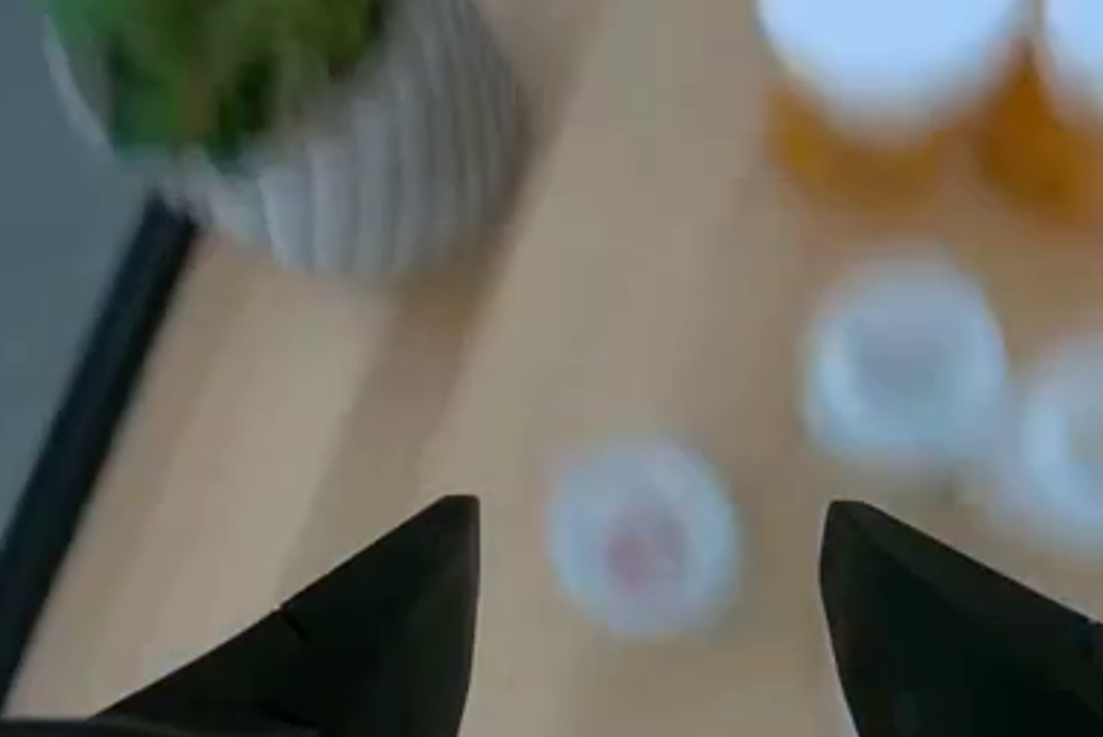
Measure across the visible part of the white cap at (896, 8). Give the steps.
Actual span: about 4.3 cm
Edges: (761, 8), (1025, 8)
Apparent span = 1025 - 761 = 264 px
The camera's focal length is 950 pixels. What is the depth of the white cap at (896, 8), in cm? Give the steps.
Distance from the camera = focal length * actual span / apparent span = 950 * 4.3 / 264 = 15.5 cm
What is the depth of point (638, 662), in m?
0.21
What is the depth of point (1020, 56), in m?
0.16
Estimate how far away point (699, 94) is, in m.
0.23
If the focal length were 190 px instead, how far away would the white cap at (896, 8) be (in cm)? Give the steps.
Distance from the camera = focal length * actual span / apparent span = 190 * 4.3 / 264 = 3.1 cm
